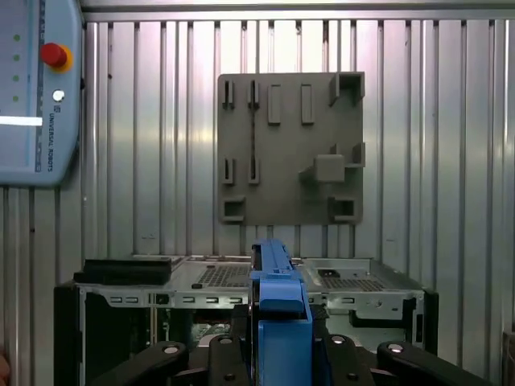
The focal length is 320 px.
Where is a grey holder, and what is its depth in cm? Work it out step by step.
Pixel: (292, 146)
Endpoints: (290, 74), (292, 224)
Apparent span = sqrt((292 - 290)^2 + (224 - 74)^2) = 150 px
Real span: about 21.6 cm
Distance = focal length * real span / apparent span = 320 * 21.6 / 150 = 46.1 cm
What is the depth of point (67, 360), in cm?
29.8
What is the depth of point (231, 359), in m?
0.098
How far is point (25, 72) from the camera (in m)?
0.440
